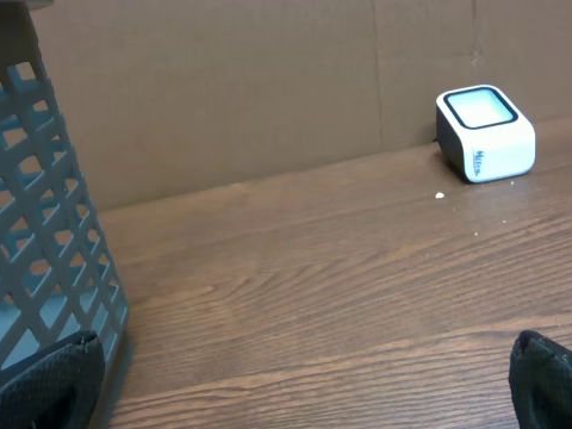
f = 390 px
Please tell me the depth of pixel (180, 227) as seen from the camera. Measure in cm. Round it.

54 cm.

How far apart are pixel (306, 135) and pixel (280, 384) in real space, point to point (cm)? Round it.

41 cm.

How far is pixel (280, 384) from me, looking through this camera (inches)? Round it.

11 in.

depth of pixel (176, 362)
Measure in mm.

328 mm.

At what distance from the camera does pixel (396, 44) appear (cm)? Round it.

56 cm.

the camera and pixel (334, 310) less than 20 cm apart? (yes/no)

No.

